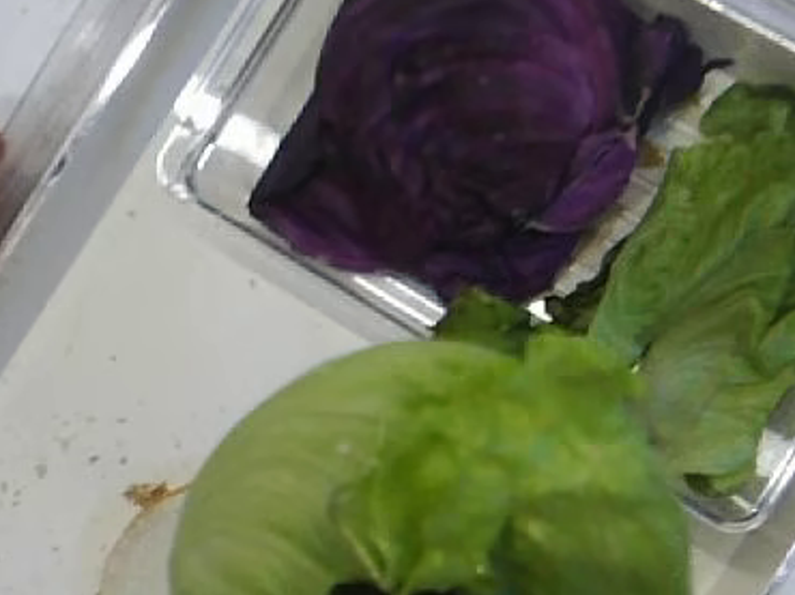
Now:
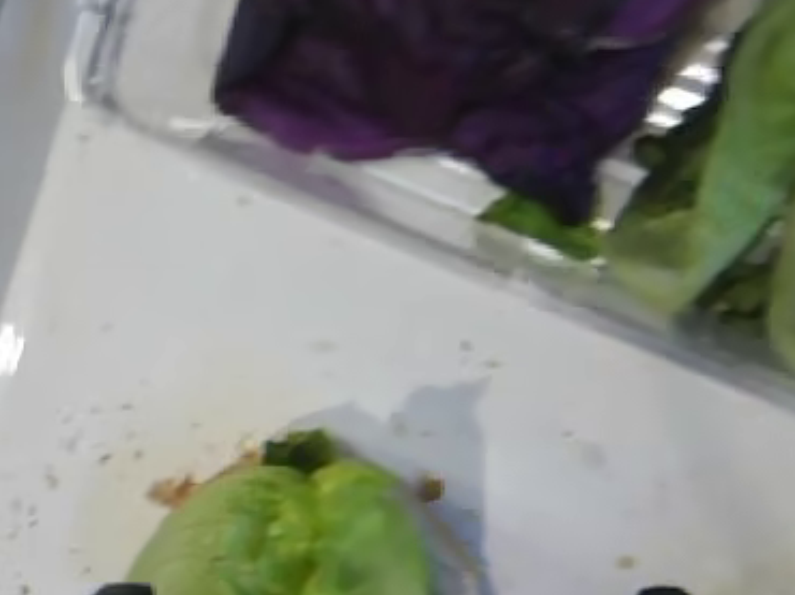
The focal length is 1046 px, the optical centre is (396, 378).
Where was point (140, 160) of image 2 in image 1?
[175, 236]
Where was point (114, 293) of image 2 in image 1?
[129, 331]
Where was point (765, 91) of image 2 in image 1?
[634, 281]
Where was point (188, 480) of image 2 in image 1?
[162, 486]
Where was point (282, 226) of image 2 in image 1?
[276, 306]
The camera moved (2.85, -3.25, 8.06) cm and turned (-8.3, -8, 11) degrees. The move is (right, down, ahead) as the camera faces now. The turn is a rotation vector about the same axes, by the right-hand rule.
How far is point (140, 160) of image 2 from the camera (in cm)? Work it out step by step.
In image 1: (175, 236)
Lens distortion: small
With the camera's turn undone = (175, 236) rotated by (8.3, 8, -11) degrees = (282, 115)
Disparity in x = 282 - 140 = 142 px
Pixels from centre = 282 - 396 = -114 px
Depth = (focal length * move right - pixels from centre * move ahead) / disparity = (1046 * 2.85 - (-114) * 8.06) / 142 = (2981.1 - (-918.84)) / 142 = 3899.94 / 142 = 27.5 cm
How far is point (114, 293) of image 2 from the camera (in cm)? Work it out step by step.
In image 1: (129, 331)
Lens distortion: small
With the camera's turn undone = (129, 331) rotated by (8.3, 8, -11) degrees = (259, 219)
Disparity in x = 259 - 114 = 145 px
Pixels from centre = 259 - 396 = -137 px
Depth = (focal length * move right - pixels from centre * move ahead) / disparity = (1046 * 2.85 - (-137) * 8.06) / 145 = (2981.1 - (-1104.22)) / 145 = 4085.32 / 145 = 28.2 cm
